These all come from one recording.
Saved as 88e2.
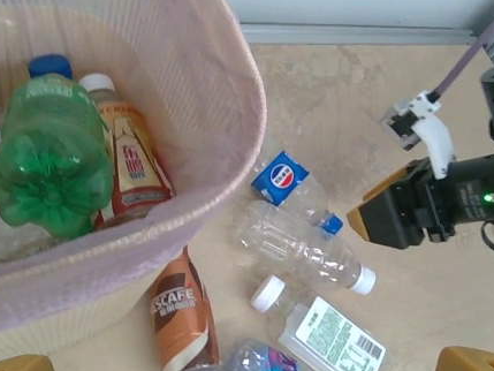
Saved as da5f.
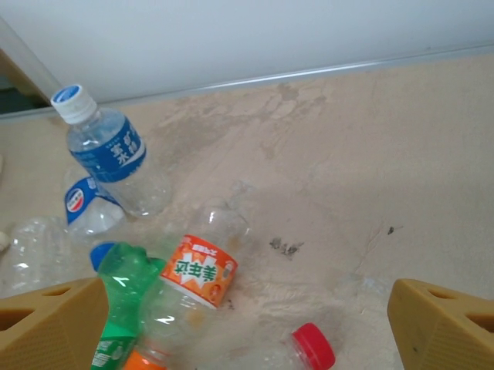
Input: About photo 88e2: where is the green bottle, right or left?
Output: left
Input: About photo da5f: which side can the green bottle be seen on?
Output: left
